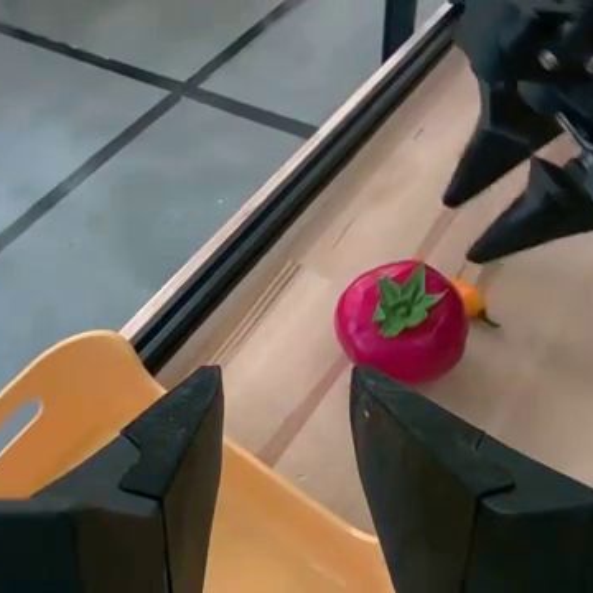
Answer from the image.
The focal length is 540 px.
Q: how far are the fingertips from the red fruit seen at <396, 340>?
168 mm
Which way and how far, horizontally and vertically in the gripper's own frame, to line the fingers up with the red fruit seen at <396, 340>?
right: 65 mm, down: 53 mm
